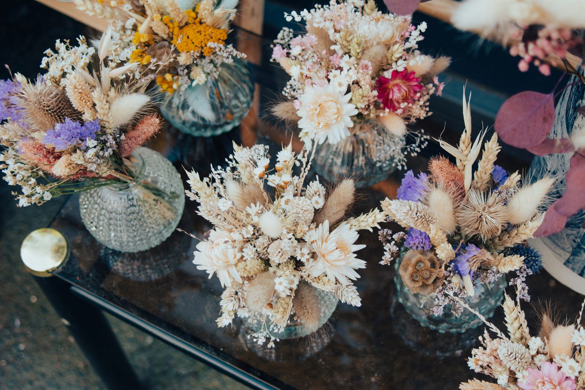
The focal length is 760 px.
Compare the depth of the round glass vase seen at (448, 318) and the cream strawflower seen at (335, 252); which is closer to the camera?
cream strawflower
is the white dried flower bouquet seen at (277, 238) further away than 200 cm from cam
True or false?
false
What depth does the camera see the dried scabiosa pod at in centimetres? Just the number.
64.5
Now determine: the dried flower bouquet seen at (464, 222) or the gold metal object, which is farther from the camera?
gold metal object
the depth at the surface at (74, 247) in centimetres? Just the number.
81.6
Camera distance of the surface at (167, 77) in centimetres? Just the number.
74.3
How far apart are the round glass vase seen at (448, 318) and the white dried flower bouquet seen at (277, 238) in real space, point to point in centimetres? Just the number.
19.8
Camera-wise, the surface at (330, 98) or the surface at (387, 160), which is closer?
surface at (330, 98)
